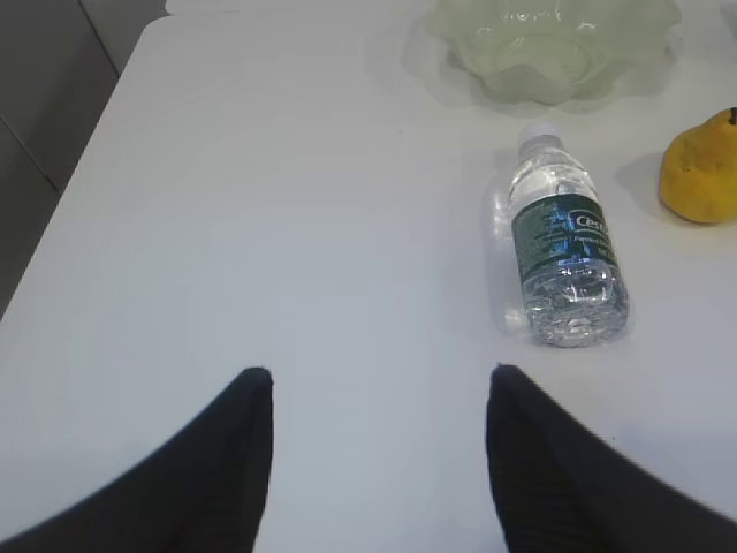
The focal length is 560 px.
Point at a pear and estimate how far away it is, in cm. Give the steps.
Pixel: (700, 173)
Opposite edges: (697, 126), (697, 222)
Span in the image = 222 − 126 = 96 px
Actual span ≈ 6.7 cm
Depth = focal length × actual span / span in the image = 560 × 6.7 / 96 = 39.1 cm
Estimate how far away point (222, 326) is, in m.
0.394
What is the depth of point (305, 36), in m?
0.612
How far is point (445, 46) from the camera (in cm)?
57.9
